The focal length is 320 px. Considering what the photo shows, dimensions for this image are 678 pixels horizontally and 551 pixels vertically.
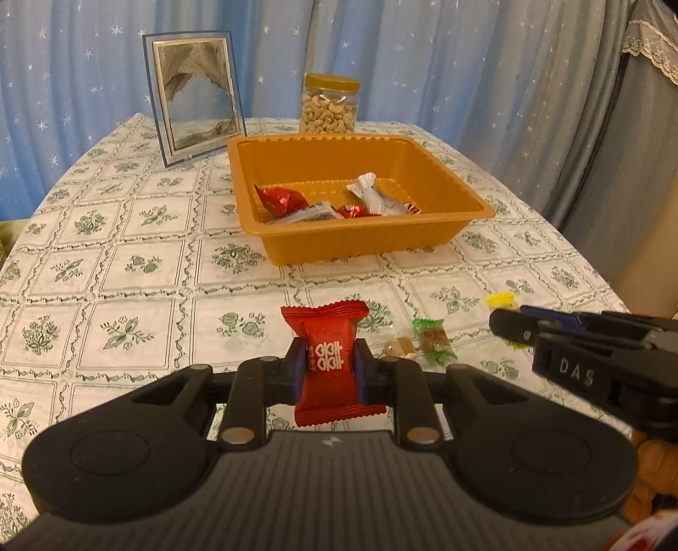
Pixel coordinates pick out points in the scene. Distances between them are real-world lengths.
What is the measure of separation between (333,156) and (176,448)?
0.421m

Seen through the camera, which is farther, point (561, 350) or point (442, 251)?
point (442, 251)

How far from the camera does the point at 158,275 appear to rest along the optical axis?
10.70 inches

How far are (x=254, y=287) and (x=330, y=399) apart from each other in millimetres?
164

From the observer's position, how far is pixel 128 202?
34.8cm

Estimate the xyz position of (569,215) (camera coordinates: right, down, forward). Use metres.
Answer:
(1.085, -0.241, 1.119)

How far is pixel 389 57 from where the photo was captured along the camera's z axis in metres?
0.698

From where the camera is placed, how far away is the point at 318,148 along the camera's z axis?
410 millimetres

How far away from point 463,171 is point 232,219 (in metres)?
0.439

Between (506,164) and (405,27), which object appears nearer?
(405,27)

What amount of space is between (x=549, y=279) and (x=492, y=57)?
825 millimetres

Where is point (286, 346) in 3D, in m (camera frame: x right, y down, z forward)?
(-0.034, 0.060, 0.235)

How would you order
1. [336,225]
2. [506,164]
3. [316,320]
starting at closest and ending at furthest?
[316,320], [336,225], [506,164]

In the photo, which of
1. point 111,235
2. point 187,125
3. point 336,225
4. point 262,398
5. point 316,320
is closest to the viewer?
point 262,398

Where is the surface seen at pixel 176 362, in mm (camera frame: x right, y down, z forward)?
(-115, 70, 209)

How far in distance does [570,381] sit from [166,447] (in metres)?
0.146

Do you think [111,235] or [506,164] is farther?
[506,164]

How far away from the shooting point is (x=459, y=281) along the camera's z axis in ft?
1.042

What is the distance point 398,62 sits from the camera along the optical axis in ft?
2.319

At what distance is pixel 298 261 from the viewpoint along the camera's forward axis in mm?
305

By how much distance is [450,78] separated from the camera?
2.645 feet

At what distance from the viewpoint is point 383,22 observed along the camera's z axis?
24.84 inches

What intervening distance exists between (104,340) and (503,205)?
57.6cm
